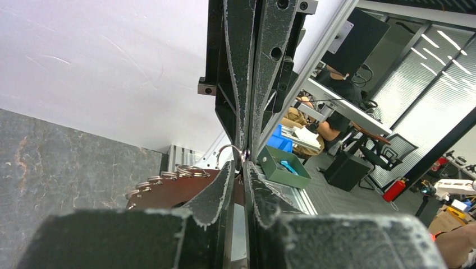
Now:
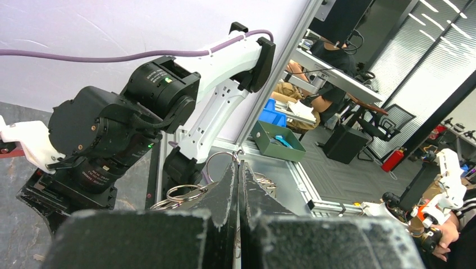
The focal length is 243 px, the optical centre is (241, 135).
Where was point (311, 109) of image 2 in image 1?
[316, 135]
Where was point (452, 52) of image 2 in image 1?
[453, 86]
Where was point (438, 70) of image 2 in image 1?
[439, 103]
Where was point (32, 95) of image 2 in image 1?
[48, 108]
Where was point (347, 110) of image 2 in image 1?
[349, 137]
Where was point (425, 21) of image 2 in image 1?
[427, 55]
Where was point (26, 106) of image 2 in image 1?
[42, 119]
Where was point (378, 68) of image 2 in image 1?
[381, 97]
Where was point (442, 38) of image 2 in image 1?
[443, 73]
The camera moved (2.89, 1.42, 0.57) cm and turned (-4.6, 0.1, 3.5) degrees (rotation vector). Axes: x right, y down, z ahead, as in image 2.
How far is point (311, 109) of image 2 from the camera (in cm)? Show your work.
Same point in image 1: (316, 135)
Lens distortion: small
With the camera's turn undone = (316, 135) rotated by (4.6, -0.1, -3.5) degrees = (315, 111)
Disparity in x = 315 - 311 = 4 px, too small to triangulate
Estimated depth ~ 153.4 cm
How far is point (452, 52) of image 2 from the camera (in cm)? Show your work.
Same point in image 1: (453, 86)
Lens distortion: small
With the camera's turn undone = (453, 86) rotated by (4.6, -0.1, -3.5) degrees = (453, 52)
Disparity in x = 453 - 452 = 1 px, too small to triangulate
Estimated depth ~ 362.3 cm
